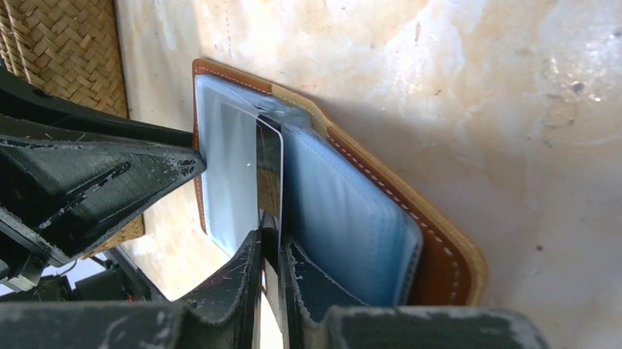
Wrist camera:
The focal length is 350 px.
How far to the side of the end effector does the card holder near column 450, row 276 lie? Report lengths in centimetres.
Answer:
The off-center distance of the card holder near column 450, row 276 from the gripper centerline is 4.8 centimetres right.
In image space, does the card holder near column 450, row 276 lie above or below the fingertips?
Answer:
In the picture, the card holder near column 450, row 276 is below the fingertips.
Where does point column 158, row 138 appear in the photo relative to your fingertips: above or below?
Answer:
Point column 158, row 138 appears above the fingertips in the photo.
